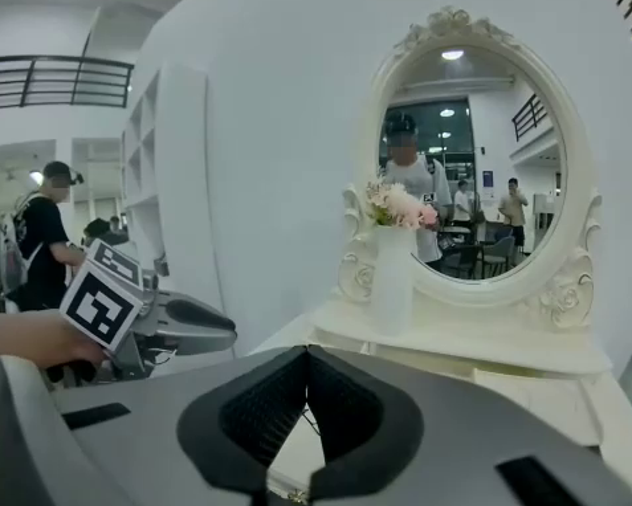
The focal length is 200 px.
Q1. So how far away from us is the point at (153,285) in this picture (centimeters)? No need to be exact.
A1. 19

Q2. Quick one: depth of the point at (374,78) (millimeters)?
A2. 383

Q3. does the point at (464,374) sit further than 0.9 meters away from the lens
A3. No

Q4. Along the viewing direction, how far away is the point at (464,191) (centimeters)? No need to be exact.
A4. 40

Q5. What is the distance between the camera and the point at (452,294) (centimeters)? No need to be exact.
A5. 41

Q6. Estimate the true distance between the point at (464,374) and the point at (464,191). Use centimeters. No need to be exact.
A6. 42

